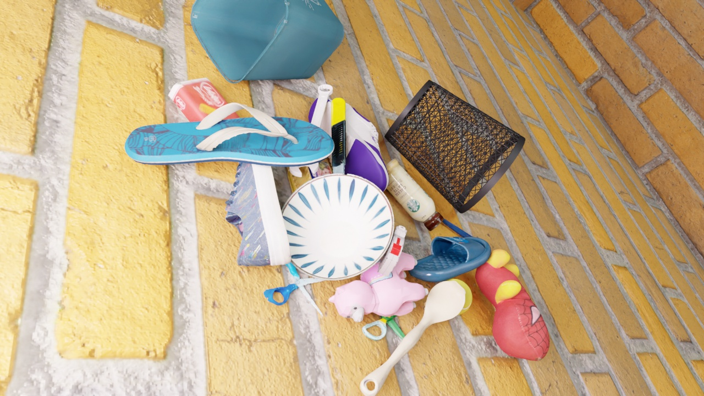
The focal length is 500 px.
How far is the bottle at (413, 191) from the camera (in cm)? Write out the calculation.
Edge pixels: (386, 164), (439, 224)
Physical size parallel to the image plane ≈ 16.4 cm
Size in pixels = √((439 - 386)² + (224 - 164)²) = 80 px
Depth = focal length × physical size / size in pixels = 500 × 16.4 / 80 = 102.5 cm
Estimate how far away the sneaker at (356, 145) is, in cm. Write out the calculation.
Edge pixels: (329, 99), (374, 183)
Physical size parallel to the image plane ≈ 18.8 cm
Size in pixels = √((374 - 329)² + (183 - 99)²) = 95 px
Depth = focal length × physical size / size in pixels = 500 × 18.8 / 95 = 98.9 cm
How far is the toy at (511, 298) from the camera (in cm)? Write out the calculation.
Edge pixels: (491, 251), (544, 357)
Physical size parallel to the image plane ≈ 22.8 cm
Size in pixels = √((544 - 491)² + (357 - 251)²) = 119 px
Depth = focal length × physical size / size in pixels = 500 × 22.8 / 119 = 95.8 cm
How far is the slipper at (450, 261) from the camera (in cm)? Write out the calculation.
Edge pixels: (417, 260), (487, 260)
Physical size parallel to the image plane ≈ 13.2 cm
Size in pixels = 487 - 417 = 70 px
Depth = focal length × physical size / size in pixels = 500 × 13.2 / 70 = 94.3 cm
